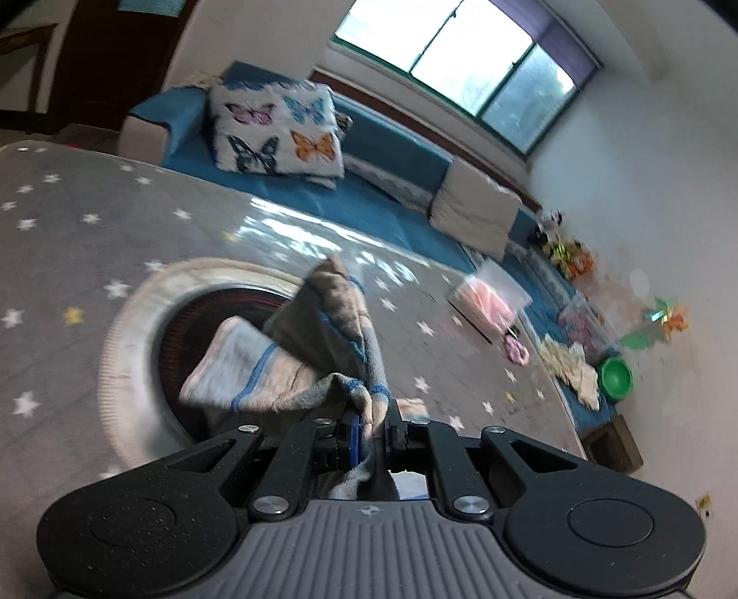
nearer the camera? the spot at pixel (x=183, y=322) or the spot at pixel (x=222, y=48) spot at pixel (x=183, y=322)
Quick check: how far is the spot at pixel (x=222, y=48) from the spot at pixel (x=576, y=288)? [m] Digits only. 2.64
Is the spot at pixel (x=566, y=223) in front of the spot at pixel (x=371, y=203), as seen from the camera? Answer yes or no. no
